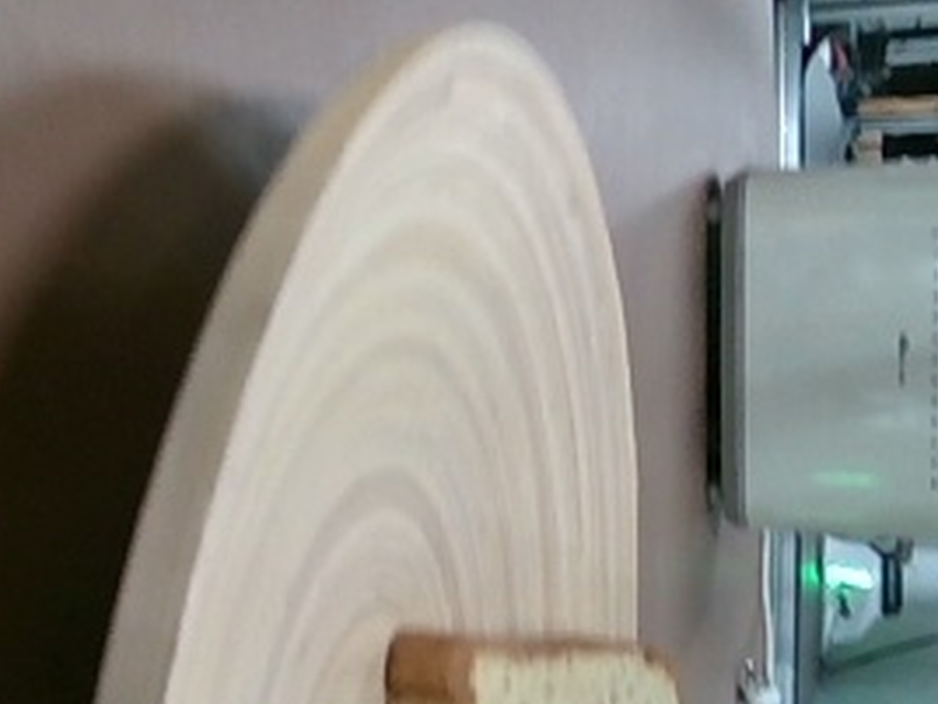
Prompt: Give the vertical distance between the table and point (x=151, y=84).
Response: Its height is 0.0 centimetres.

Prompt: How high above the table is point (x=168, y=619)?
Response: Its height is 4.1 centimetres.

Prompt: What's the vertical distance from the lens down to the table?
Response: It's 10.6 centimetres up.

